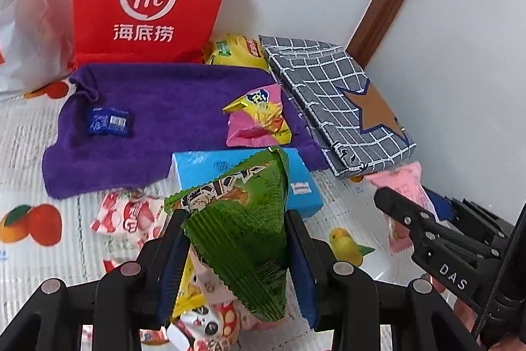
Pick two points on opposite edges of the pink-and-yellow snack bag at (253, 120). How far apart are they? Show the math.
Actual size ≈ 7.9 cm
Edges: (228, 127), (282, 113)
Size in the image = √((282 − 228)² + (127 − 113)²) = 56 px
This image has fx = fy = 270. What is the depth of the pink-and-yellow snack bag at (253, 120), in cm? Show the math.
Distance = focal length × actual size / size in the image = 270 × 7.9 / 56 = 38.1 cm
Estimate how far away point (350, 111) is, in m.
0.513
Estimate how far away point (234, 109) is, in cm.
39.2
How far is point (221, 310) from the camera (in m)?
0.195
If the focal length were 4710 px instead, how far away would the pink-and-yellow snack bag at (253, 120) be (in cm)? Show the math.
Distance = focal length × actual size / size in the image = 4710 × 7.9 / 56 = 664.4 cm
